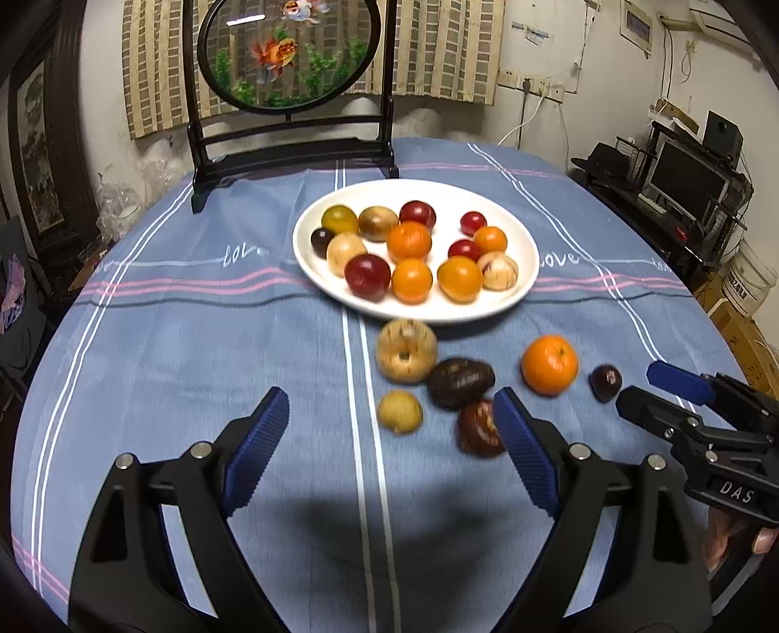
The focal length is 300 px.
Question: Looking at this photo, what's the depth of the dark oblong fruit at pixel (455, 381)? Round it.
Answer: In camera coordinates, the dark oblong fruit at pixel (455, 381) has a depth of 0.18 m.

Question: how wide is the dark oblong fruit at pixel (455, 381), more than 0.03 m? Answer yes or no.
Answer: yes

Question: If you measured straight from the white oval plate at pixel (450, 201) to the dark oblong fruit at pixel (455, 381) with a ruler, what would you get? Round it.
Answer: The distance of the white oval plate at pixel (450, 201) from the dark oblong fruit at pixel (455, 381) is about 0.28 m.

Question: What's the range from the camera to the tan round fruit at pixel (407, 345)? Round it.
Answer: The tan round fruit at pixel (407, 345) has a depth from the camera of 0.20 m.

